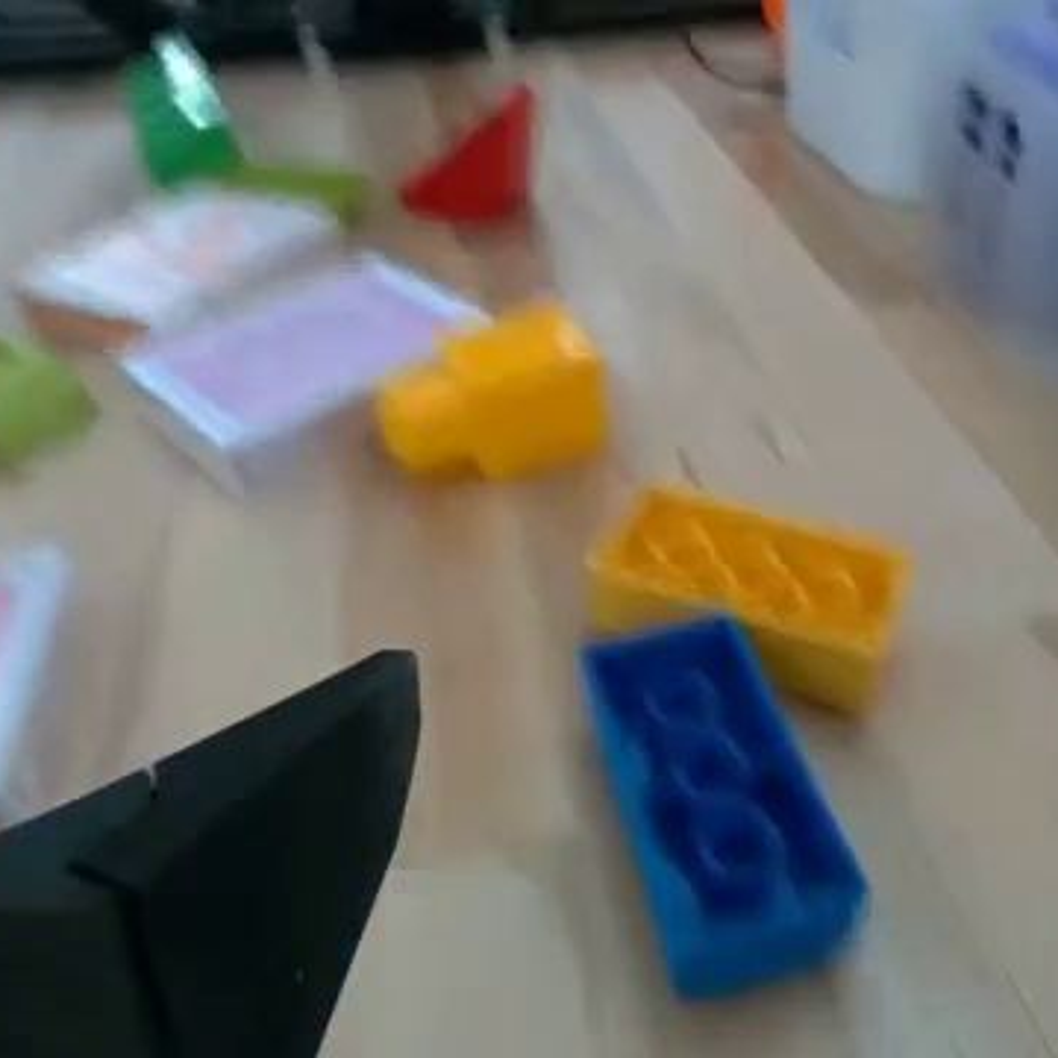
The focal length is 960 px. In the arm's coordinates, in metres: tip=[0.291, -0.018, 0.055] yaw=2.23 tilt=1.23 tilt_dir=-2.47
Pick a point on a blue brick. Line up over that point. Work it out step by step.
Blue brick: at (756, 883)
Where the gripper would land: (748, 941)
Gap right in the image ≈ 0.001 m
Gap up in the image ≈ 0.008 m
Image right, in the arm's axes = (cos(yaw), sin(yaw)) = (cos(2.23), sin(2.23)) = (-0.612, 0.790)
Image up, in the arm's axes = (-sin(yaw), cos(yaw)) = (-0.790, -0.612)
Move = gap right * image right + gap up * image up = 0.001 * (-0.612, 0.790) + 0.008 * (-0.790, -0.612) = (-0.007, -0.004) m
Target = tip + move = (0.291, -0.018) + (-0.007, -0.004) = (0.284, -0.022) m
Distance to move = sqrt((-0.007)^2 + (-0.004)^2) = 0.008 m
Lined up already (within 0.02 m)? 0.008 < 0.02, so yes
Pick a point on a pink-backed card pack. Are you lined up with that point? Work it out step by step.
Pink-backed card pack: at (251, 377)
Where the gripper would land: (748, 941)
Gap right in the image ≈ -0.133 m
Gap up in the image ≈ 0.165 m
Image right, in the arm's axes = (cos(yaw), sin(yaw)) = (cos(2.23), sin(2.23)) = (-0.612, 0.790)
Image up, in the arm's axes = (-sin(yaw), cos(yaw)) = (-0.790, -0.612)
Move = gap right * image right + gap up * image up = -0.133 * (-0.612, 0.790) + 0.165 * (-0.790, -0.612) = (-0.049, -0.206) m
Target = tip + move = (0.291, -0.018) + (-0.049, -0.206) = (0.242, -0.224) m
Distance to move = sqrt((-0.049)^2 + (-0.206)^2) = 0.212 m
Lined up (within 0.02 m)? 0.212 >= 0.02, so no
